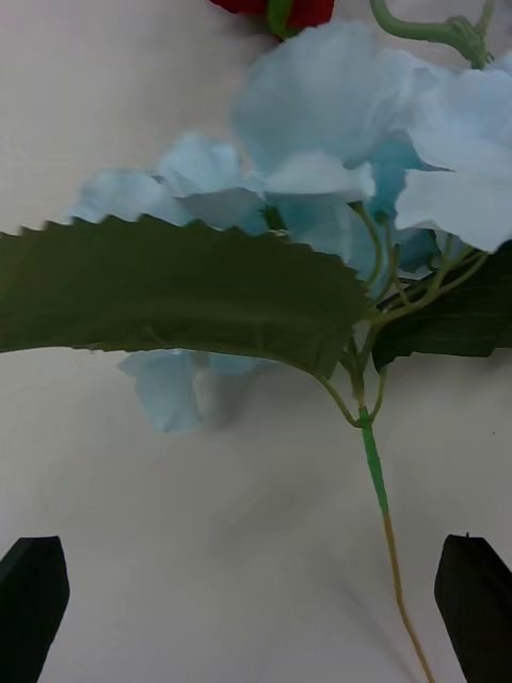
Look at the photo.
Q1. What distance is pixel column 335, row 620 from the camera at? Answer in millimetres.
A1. 203 mm

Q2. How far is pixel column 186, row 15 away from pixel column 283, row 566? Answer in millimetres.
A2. 275 mm

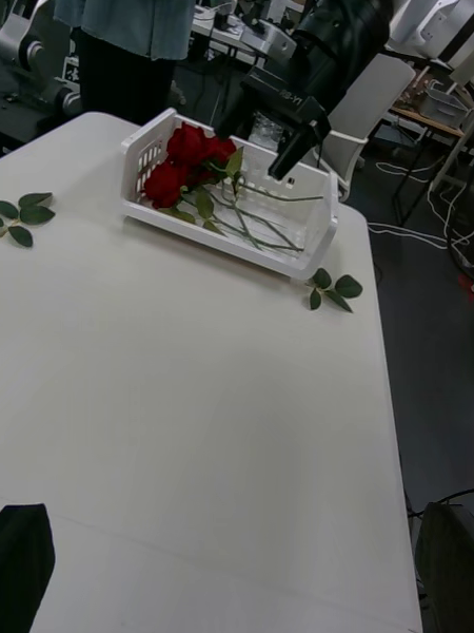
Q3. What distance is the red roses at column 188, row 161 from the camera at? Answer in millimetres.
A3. 737 mm

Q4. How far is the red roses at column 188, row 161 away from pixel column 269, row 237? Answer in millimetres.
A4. 202 mm

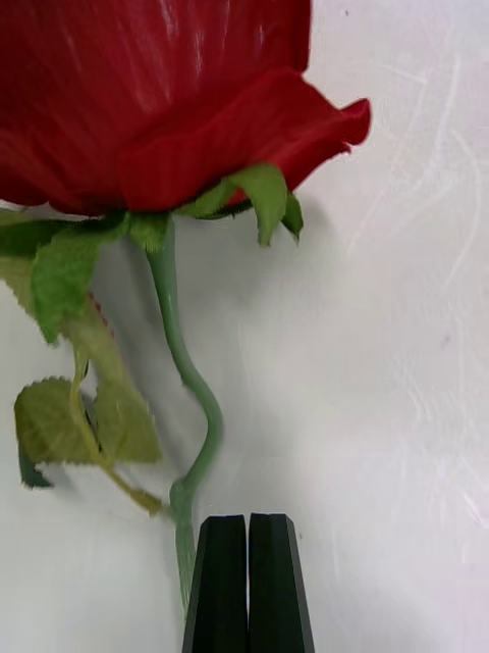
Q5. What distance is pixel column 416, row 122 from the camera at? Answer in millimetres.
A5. 100 mm

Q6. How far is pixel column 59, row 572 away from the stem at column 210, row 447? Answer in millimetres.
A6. 74 mm

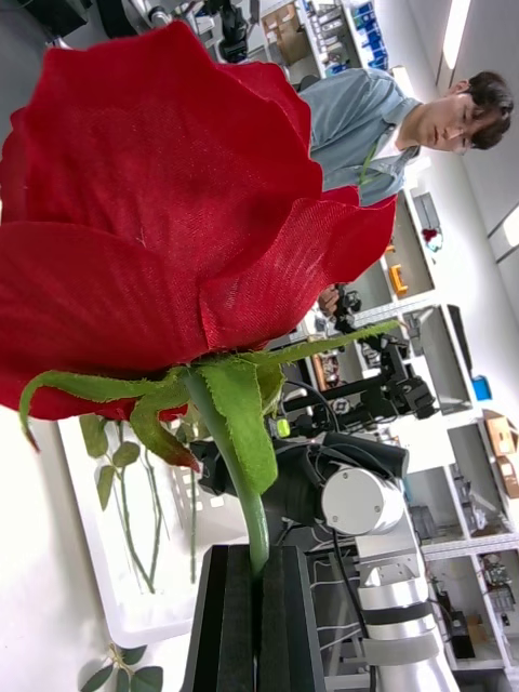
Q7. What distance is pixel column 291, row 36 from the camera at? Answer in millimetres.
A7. 5423 mm

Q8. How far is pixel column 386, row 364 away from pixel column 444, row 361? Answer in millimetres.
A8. 4544 mm

